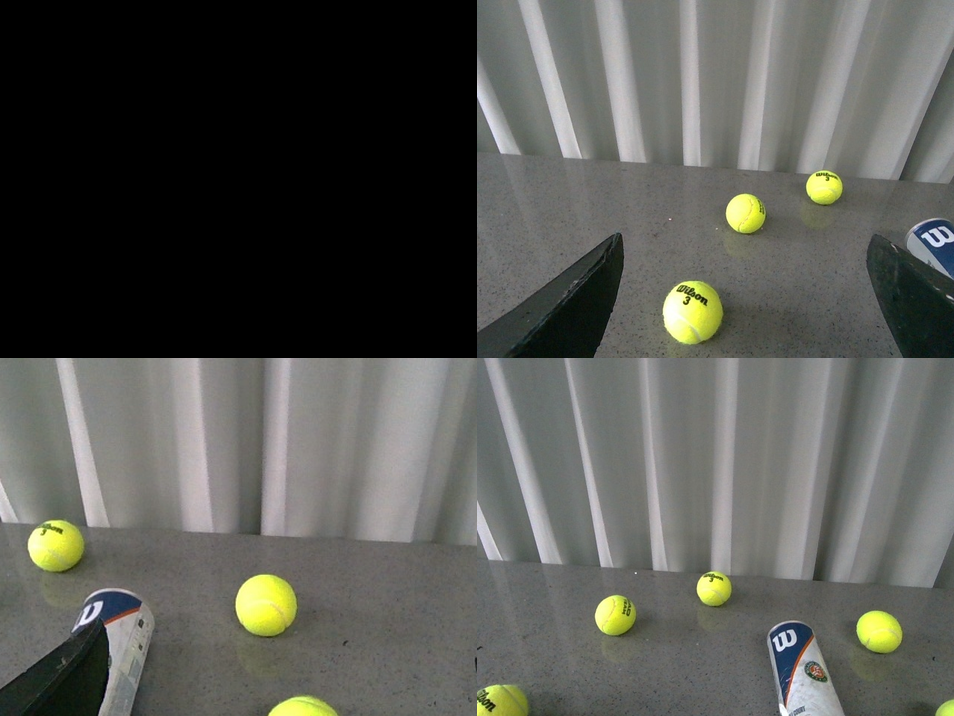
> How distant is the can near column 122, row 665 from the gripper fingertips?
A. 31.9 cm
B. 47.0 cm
A. 31.9 cm
